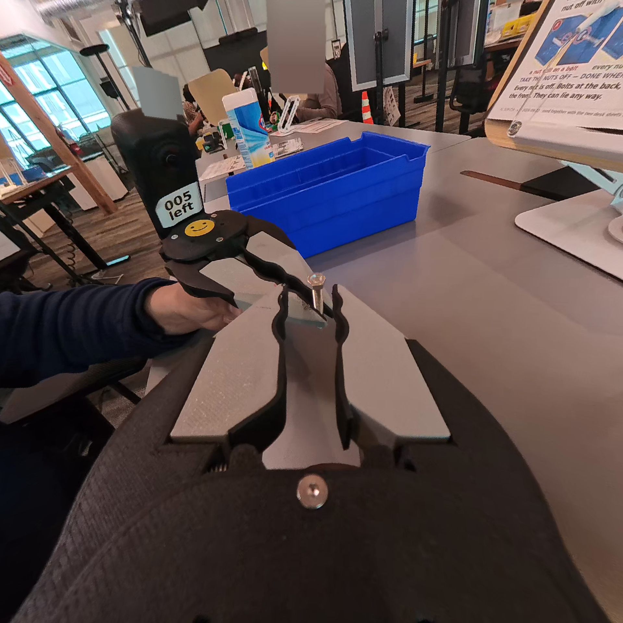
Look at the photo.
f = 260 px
d_depth(the spot at pixel (395, 186), the spot at pixel (324, 429)): 15.4cm
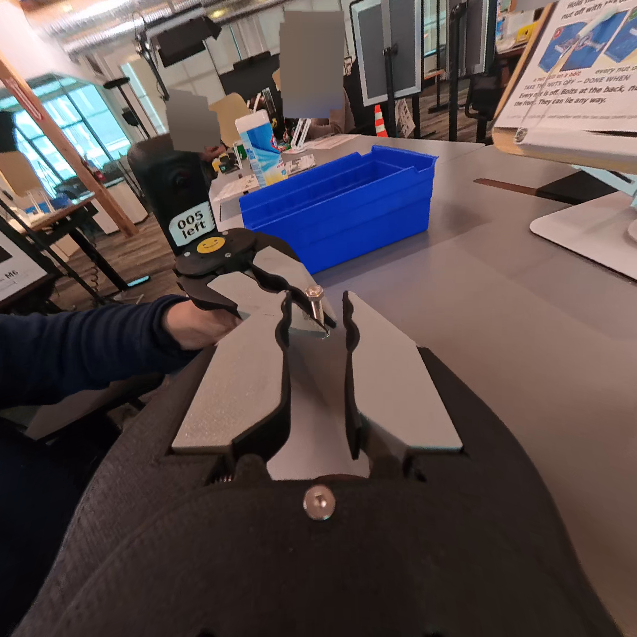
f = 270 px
d_depth(the spot at pixel (351, 220), the spot at pixel (566, 456)): 20.7cm
